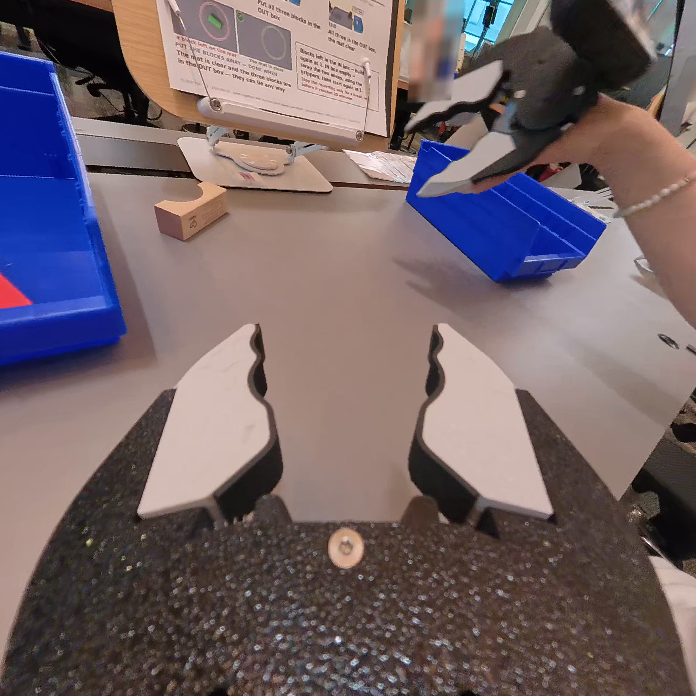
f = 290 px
lens-to-point 380,368 distance ... 282mm
farther from camera (the white base plate at 256,165 vs the wooden arch block at 190,211) ... The white base plate
measured depth of the wooden stand at 278,56 ... 346mm
range to the tipped blue bin at 512,230 ... 418mm
